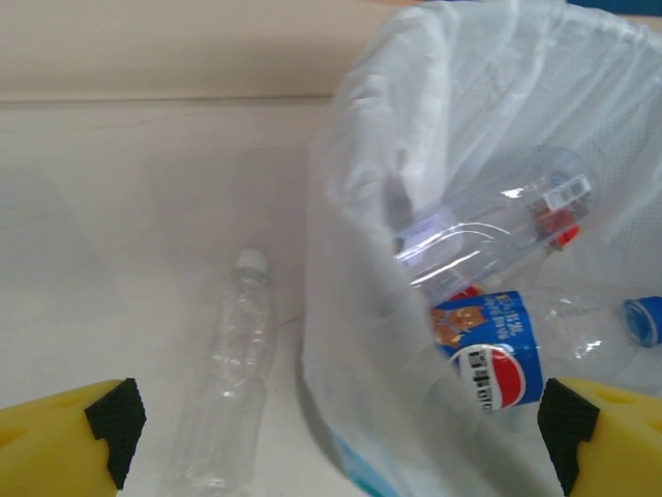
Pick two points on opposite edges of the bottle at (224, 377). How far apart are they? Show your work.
Real size ≈ 6.1 cm
Opposite edges: (197, 370), (266, 389)
Size in pixels = √((266 − 197)² + (389 − 370)²) = 72 px
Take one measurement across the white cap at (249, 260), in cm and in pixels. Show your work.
Real size ≈ 2.7 cm
Opposite edges: (238, 257), (267, 265)
Size in pixels = √((267 − 238)² + (265 − 257)²) = 30 px
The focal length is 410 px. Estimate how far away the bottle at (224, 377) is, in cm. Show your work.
Depth = focal length × real size ÷ size in pixels = 410 × 6.1 ÷ 72 = 34.7 cm
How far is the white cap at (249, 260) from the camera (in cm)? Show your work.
Depth = focal length × real size ÷ size in pixels = 410 × 2.7 ÷ 30 = 36.9 cm
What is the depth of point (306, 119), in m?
0.519
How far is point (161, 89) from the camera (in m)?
0.486
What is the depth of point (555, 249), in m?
0.298
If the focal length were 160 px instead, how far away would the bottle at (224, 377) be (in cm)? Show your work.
Depth = focal length × real size ÷ size in pixels = 160 × 6.1 ÷ 72 = 13.6 cm
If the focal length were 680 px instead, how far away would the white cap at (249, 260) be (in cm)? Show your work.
Depth = focal length × real size ÷ size in pixels = 680 × 2.7 ÷ 30 = 61.2 cm
